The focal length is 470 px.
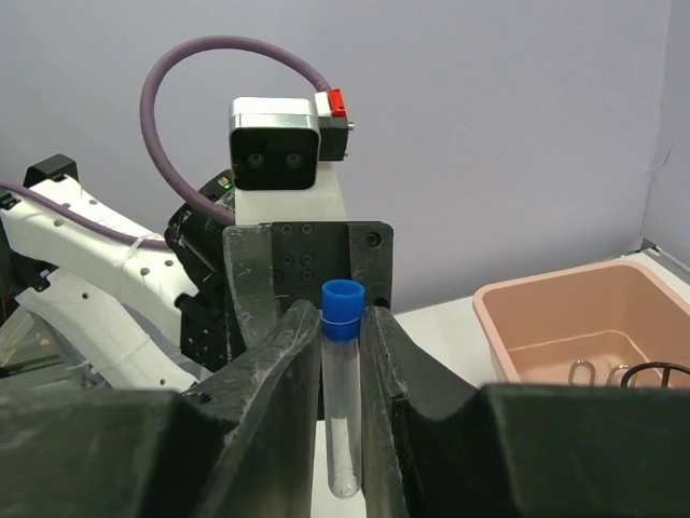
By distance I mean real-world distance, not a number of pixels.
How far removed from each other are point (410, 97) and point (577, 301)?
36.0 cm

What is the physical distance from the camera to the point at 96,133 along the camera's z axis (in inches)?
25.06

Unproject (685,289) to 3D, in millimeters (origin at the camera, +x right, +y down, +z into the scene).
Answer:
(534, 48, 718)

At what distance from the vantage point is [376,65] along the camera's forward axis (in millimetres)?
636

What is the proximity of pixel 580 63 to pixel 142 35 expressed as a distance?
1.994ft

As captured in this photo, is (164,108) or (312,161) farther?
(164,108)

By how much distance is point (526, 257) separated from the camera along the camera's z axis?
828 millimetres

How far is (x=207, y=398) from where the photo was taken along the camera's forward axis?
74 millimetres

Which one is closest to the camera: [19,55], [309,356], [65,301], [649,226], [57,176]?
[309,356]

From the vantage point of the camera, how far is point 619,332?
0.61 metres

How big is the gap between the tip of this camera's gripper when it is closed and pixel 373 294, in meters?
0.07

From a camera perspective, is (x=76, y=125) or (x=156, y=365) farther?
(x=76, y=125)

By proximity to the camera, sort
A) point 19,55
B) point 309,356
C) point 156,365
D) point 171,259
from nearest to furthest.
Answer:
point 309,356 < point 171,259 < point 156,365 < point 19,55

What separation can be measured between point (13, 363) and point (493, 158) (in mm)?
942

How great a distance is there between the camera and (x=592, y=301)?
1.968ft

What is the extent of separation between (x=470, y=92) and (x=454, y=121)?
4.6cm

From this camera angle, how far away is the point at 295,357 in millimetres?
97

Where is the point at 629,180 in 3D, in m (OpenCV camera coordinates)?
(0.485, -0.133, 0.782)

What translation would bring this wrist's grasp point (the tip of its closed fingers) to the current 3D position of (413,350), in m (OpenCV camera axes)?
(0.016, 0.002, -0.048)

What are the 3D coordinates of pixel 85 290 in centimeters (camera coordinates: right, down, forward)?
(-25.3, 3.1, 45.4)

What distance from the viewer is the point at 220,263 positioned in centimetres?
29.7

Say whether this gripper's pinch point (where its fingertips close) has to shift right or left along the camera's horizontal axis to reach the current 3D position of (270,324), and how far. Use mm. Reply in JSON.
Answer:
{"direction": "left", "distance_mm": 30}

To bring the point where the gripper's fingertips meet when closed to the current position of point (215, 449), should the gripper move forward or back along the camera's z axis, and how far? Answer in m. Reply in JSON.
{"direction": "back", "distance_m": 0.109}

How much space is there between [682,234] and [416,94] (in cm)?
49.7

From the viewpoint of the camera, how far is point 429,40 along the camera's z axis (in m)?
0.63

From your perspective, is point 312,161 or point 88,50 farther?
point 88,50

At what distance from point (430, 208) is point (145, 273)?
0.51 m
